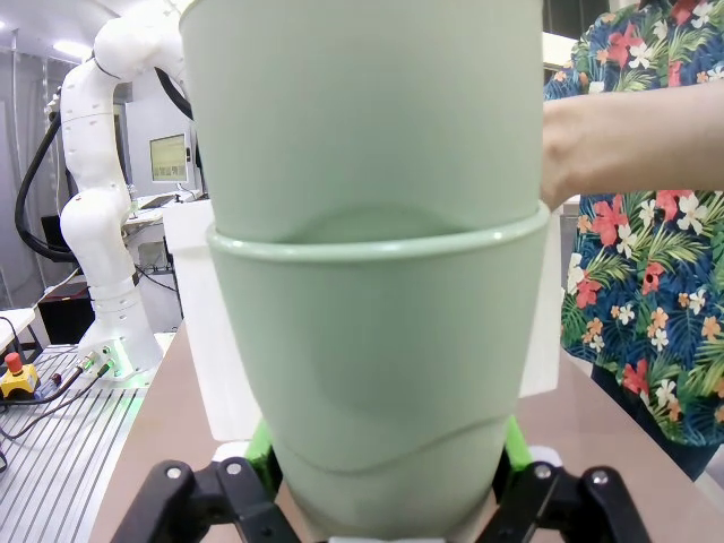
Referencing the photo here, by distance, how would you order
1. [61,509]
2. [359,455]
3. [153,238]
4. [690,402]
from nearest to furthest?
[359,455] → [690,402] → [61,509] → [153,238]

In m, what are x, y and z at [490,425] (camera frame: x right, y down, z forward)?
(0.028, 0.031, 0.082)

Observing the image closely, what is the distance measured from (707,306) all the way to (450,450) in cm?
48.1

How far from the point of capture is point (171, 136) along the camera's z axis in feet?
8.935

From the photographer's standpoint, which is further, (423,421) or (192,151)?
(192,151)

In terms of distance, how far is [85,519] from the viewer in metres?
0.419

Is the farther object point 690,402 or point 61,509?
point 61,509

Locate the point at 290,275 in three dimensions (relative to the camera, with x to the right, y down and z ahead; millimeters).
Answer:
(-11, -2, 62)

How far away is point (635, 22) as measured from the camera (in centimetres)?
39.5

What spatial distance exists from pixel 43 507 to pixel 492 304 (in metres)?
0.710

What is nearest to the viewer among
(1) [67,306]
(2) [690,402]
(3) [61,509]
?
(2) [690,402]

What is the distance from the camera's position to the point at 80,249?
0.633 m

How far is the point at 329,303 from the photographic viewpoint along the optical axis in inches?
2.45

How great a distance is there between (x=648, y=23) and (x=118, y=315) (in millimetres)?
1054

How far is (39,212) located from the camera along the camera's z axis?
10.601 feet

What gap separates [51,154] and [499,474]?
16.267ft

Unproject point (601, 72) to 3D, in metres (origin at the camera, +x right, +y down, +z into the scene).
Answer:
(0.358, -0.319, 0.469)

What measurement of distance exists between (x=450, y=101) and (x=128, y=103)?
602.3 cm

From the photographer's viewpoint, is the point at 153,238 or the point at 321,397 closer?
the point at 321,397

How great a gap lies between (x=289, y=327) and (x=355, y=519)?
58 millimetres

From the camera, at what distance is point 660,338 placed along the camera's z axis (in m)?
0.437

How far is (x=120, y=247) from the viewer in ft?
2.307

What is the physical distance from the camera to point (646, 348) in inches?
18.27
